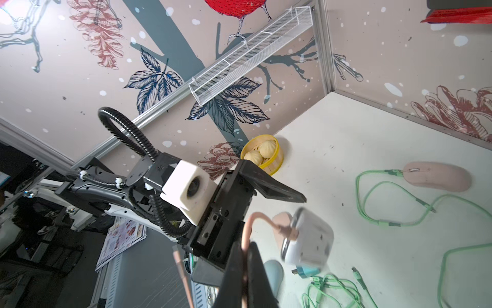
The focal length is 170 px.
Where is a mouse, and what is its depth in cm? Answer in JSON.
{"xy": [444, 176], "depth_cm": 39.0}
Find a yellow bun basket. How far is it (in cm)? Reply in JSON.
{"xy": [270, 165], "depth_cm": 63.3}
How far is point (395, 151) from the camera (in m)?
0.51
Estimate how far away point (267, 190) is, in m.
0.23
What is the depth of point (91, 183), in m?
0.34
